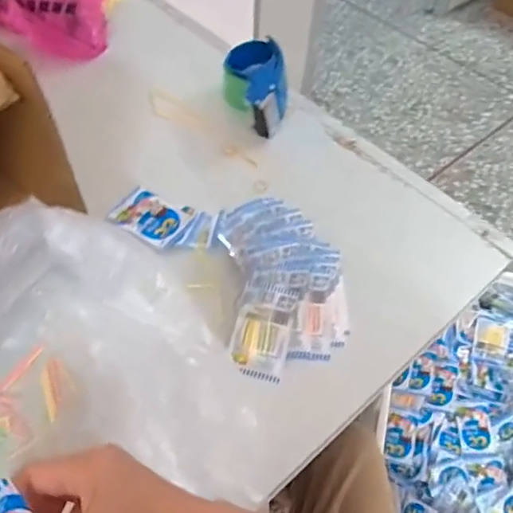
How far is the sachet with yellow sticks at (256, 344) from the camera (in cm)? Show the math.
Edge pixels: (269, 307), (251, 377)
Real size ≈ 7.8 cm
Size in the image = sqrt((269 - 251)^2 + (377 - 307)^2) = 72 px
Focal length ≈ 520 px
Depth = focal length * real size / size in the image = 520 * 7.8 / 72 = 56.3 cm
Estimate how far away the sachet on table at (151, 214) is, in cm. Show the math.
Edge pixels: (122, 200), (180, 234)
Real size ≈ 8.9 cm
Size in the image = sqrt((180 - 122)^2 + (234 - 200)^2) = 67 px
Depth = focal length * real size / size in the image = 520 * 8.9 / 67 = 69.1 cm
